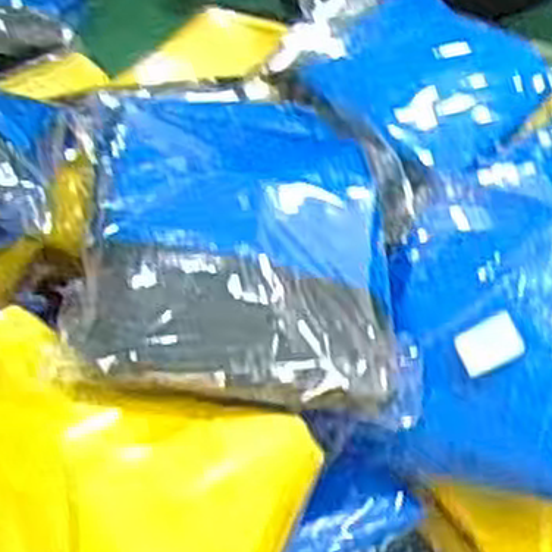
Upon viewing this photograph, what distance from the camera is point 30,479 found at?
2.160ft

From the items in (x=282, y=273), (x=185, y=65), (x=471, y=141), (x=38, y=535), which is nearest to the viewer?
(x=38, y=535)

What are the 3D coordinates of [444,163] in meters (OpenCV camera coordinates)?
(0.152, -0.101, 1.053)

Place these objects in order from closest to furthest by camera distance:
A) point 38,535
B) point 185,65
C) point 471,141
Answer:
point 38,535, point 471,141, point 185,65

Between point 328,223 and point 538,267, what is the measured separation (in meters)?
0.152

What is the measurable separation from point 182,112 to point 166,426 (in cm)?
29.3

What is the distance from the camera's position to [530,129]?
1.113 m

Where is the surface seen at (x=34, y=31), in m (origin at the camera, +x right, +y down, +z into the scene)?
(-0.277, -0.280, 1.387)

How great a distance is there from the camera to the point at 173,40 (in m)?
1.669

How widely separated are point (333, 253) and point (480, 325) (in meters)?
0.108

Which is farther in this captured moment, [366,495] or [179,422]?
[366,495]

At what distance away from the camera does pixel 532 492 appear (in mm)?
712

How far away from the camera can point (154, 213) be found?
750 mm

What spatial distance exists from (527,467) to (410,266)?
0.179 meters

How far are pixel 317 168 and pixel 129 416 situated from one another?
250 mm

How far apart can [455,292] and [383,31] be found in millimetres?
464

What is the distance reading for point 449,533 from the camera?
29.97 inches

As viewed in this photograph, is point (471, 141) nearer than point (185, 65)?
Yes

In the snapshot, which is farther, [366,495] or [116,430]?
[366,495]

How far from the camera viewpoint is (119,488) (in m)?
0.660

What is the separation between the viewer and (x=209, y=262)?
0.733 metres

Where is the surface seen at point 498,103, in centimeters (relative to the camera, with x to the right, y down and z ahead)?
(21.8, -16.9, 114.1)

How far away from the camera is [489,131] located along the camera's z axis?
1.111 meters
